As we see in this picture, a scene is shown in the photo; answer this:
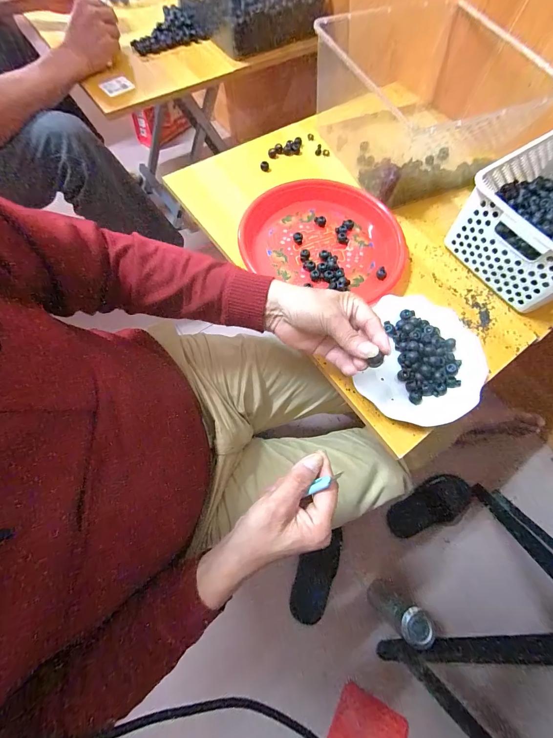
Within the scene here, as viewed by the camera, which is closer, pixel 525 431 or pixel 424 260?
pixel 424 260

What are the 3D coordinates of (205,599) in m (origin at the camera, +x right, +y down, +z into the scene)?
(-0.065, 0.211, 0.276)

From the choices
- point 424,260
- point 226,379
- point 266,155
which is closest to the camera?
point 226,379

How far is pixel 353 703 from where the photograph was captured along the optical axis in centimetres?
67.6

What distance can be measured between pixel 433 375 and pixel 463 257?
0.23 m

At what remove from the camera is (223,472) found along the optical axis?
15.58 inches

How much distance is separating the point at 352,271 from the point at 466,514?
0.68 meters

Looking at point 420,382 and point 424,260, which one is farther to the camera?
point 424,260

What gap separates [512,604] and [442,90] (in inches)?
44.03

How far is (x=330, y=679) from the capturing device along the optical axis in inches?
25.50

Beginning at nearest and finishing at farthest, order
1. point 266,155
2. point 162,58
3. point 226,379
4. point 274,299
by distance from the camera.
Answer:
point 274,299 < point 226,379 < point 266,155 < point 162,58

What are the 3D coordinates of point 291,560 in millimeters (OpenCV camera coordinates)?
(42, 536, 843)

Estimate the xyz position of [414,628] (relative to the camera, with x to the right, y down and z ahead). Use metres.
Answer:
(0.252, 0.475, 0.551)

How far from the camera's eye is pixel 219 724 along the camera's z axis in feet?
2.93

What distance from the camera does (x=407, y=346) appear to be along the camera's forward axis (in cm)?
40.6

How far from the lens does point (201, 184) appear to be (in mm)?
576

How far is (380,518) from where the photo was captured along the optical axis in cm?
82.5

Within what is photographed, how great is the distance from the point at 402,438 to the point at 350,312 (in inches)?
7.00

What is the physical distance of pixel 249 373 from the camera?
0.46 meters

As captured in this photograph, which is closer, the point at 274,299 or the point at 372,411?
the point at 274,299

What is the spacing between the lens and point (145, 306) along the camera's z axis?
0.34 metres

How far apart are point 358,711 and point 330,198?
1.06m

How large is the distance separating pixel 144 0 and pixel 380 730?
1.80m
